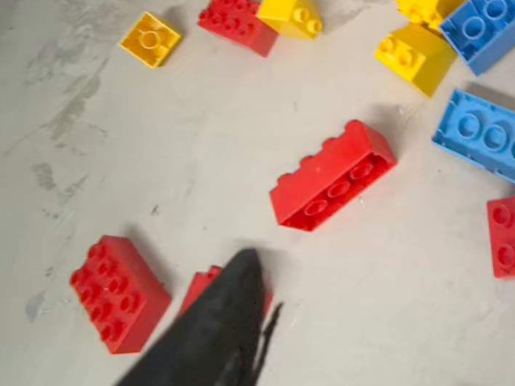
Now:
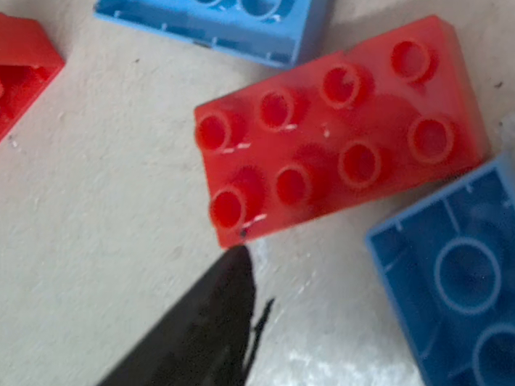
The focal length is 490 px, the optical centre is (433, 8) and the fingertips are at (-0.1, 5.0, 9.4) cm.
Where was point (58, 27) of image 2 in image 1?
[395, 143]
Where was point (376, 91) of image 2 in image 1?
out of view
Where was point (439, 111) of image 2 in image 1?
out of view
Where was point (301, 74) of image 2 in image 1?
out of view
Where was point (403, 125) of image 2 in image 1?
out of view
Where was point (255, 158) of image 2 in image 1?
out of view
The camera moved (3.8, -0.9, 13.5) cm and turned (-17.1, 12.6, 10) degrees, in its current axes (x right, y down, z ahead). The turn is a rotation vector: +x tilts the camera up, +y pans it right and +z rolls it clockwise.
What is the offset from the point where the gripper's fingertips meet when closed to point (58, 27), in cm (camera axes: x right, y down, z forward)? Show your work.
Same point in image 1: (395, 143)
Lens distortion: small
Without the rotation = (395, 143) rotated by (17.1, -12.6, -10) degrees = (298, 10)
Parallax in x = 298 - 58 = 240 px
Pixels from centre = 298 - 433 = -135 px
Depth = (focal length · move right - pixels from centre · move ahead) / parallax = (490 · 3.8 - (-135) · 13.5) / 240 = (1862 - (-1822.5)) / 240 = 3684.5 / 240 = 15.4 cm
Right of the camera = (x - centre x) · depth / focal length = (58 - 433) · 15.4 / 490 = -11.8 cm
Down from the camera = (y - centre y) · depth / focal length = (27 - 8) · 15.4 / 490 = 0.6 cm
Offset = (right, down, depth) - fingertips = (-11.8, 0.6, 15.4) - (-0.1, 5.0, 9.4) = (-11.7, -4.4, 6.0) cm
Between the fingers? no
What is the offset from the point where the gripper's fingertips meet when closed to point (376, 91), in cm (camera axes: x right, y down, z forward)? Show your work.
Same point in image 1: out of view, so can't triangulate
Estimated depth ≈ 11.1 cm
Right of the camera = (x - centre x) · depth / focal length = (376 - 433) · 11.1 / 490 = -1.3 cm
Down from the camera = (y - centre y) · depth / focal length = (91 - 8) · 11.1 / 490 = 1.9 cm
Offset = (right, down, depth) - fingertips = (-1.3, 1.9, 11.1) - (-0.1, 5.0, 9.4) = (-1.2, -3.1, 1.7) cm
Between the fingers? no
